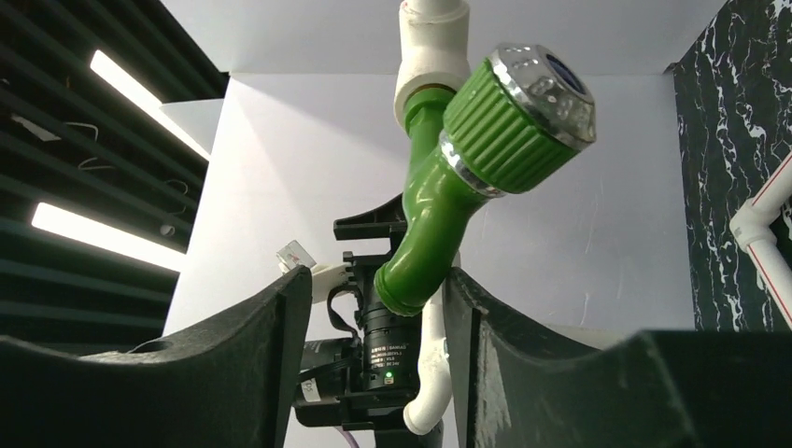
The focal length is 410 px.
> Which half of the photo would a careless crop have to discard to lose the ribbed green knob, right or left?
right
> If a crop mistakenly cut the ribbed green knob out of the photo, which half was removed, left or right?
right
